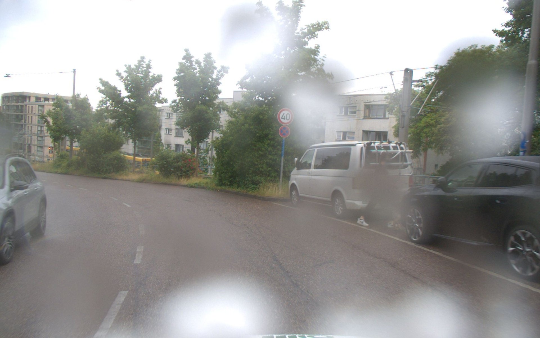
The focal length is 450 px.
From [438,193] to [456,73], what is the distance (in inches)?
1118

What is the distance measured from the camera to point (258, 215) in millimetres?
12933

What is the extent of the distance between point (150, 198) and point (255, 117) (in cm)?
552

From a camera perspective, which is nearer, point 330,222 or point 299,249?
point 299,249

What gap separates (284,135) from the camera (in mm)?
16895

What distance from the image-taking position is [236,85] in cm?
1731

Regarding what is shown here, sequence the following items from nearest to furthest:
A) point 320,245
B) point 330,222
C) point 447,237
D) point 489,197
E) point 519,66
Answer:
point 489,197 → point 447,237 → point 320,245 → point 330,222 → point 519,66

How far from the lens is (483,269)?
6.58 metres

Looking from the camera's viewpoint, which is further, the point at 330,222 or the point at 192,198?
the point at 192,198

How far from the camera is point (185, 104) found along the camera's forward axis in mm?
25174

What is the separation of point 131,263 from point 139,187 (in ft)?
61.6

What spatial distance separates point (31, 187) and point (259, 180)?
1086 cm

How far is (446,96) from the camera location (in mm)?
36413

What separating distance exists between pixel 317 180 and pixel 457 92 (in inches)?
947

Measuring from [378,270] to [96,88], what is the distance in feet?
95.5

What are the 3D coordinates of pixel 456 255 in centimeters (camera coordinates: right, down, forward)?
(301, 140, 751)

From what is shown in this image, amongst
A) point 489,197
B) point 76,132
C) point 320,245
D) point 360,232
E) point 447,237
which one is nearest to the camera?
point 489,197

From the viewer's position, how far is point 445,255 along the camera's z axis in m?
7.56

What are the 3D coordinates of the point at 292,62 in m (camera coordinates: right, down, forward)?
(0.72, -3.86, 17.85)

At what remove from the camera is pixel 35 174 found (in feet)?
32.3

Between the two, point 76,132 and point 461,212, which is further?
point 76,132

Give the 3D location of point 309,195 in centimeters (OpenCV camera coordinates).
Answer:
(108, 85, 1386)

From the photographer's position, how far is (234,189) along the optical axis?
2064 cm
